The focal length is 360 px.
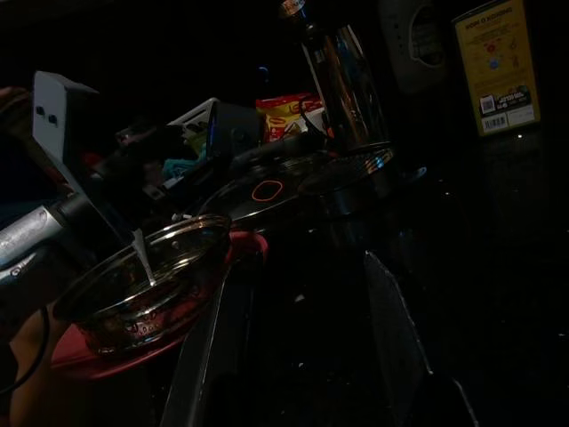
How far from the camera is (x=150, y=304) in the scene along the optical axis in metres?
0.263

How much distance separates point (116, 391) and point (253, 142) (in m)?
0.609

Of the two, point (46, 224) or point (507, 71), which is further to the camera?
point (507, 71)

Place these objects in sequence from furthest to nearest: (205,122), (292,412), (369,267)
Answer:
1. (205,122)
2. (292,412)
3. (369,267)

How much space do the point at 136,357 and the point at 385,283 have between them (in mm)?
234

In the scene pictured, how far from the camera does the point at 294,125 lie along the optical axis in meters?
0.756

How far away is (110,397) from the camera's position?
25.1cm

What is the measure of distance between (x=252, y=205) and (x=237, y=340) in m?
0.438

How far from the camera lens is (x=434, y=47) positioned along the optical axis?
408mm

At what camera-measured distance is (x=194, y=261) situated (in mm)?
279

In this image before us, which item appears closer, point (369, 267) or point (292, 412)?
point (369, 267)

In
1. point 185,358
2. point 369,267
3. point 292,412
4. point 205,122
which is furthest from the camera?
point 205,122

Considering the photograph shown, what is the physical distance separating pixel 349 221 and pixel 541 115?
0.265 metres

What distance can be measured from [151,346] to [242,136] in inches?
22.67

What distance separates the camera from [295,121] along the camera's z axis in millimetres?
726

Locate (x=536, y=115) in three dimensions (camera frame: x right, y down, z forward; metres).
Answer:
(0.295, -0.108, 0.416)

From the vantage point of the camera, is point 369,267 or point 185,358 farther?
point 369,267

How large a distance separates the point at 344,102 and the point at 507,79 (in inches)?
7.33

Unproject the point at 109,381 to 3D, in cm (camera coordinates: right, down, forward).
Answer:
(-12.9, 12.9, 26.7)

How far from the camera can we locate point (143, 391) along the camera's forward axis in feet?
0.795

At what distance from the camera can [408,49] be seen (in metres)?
0.395

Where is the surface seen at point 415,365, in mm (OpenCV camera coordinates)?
(25, 29, 66)

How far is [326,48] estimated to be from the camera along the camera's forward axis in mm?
399
